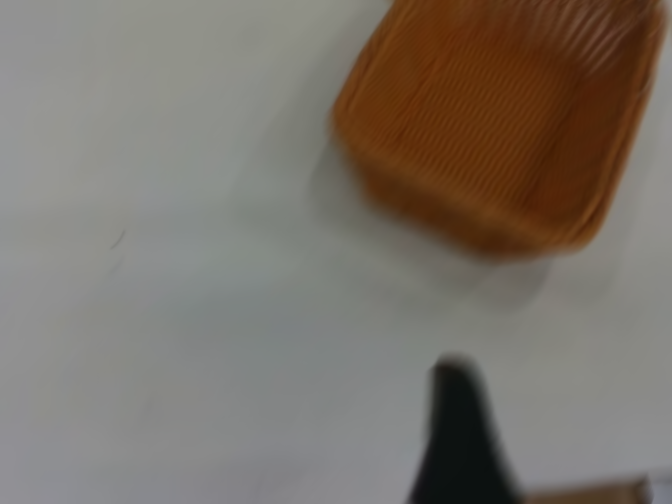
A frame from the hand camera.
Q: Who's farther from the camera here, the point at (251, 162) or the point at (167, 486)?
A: The point at (251, 162).
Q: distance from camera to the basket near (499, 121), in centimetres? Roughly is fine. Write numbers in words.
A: Fifty-six centimetres.
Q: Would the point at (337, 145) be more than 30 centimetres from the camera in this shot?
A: Yes.
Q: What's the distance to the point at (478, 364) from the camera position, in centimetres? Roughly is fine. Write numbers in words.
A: Forty-seven centimetres.
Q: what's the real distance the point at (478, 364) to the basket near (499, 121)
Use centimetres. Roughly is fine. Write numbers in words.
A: Twenty-two centimetres.
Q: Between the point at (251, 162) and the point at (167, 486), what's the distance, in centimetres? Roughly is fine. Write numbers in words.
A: Twenty-six centimetres.
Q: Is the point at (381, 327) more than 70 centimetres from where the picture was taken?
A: No.
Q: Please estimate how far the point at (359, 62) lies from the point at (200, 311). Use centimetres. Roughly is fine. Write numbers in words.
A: Twenty-two centimetres.
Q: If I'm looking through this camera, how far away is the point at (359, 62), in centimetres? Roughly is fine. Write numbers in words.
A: Forty-seven centimetres.
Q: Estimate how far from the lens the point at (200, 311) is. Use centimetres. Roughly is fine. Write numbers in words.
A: Forty-six centimetres.
